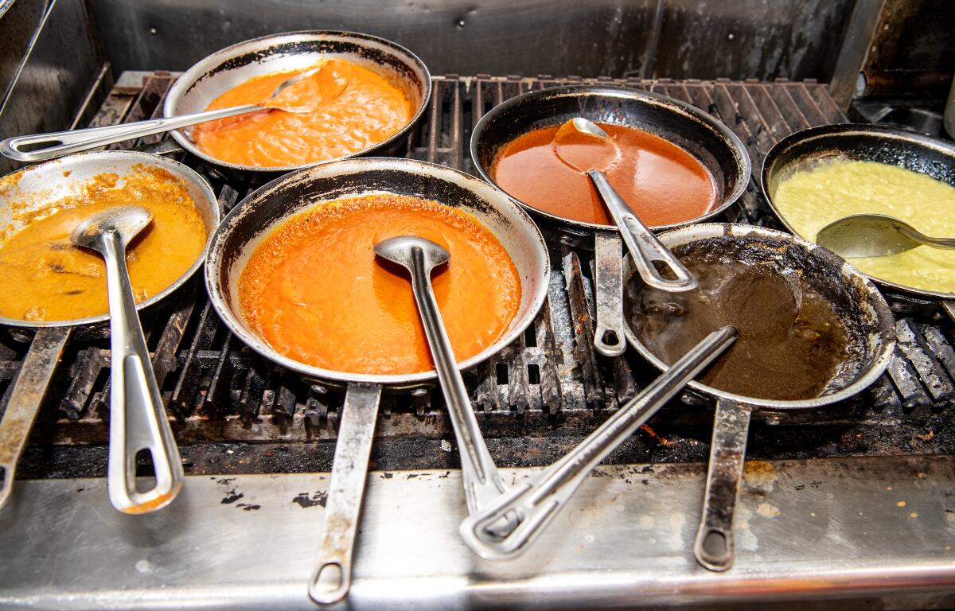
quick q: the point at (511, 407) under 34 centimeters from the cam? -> No
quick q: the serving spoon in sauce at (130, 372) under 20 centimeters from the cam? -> No
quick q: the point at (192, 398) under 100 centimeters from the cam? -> Yes
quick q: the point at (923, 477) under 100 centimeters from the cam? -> Yes
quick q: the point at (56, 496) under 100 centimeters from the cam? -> Yes
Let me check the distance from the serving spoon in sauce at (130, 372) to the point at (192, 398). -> About 8.1 centimeters
